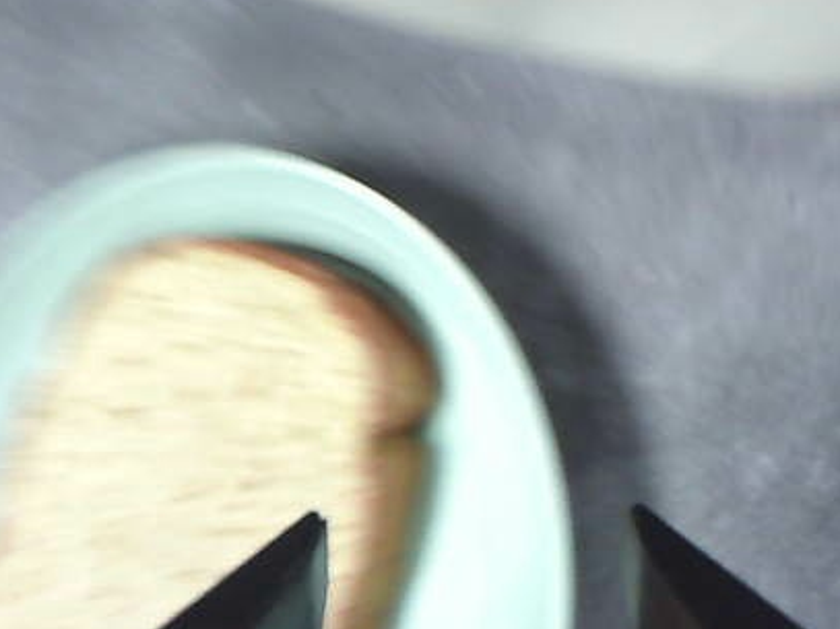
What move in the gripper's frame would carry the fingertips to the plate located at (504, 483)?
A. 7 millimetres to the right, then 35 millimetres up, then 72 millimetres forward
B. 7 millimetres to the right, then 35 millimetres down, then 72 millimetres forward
B.

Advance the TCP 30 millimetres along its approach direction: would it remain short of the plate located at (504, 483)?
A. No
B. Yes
B.

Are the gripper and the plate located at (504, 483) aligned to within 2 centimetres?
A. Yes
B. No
B.

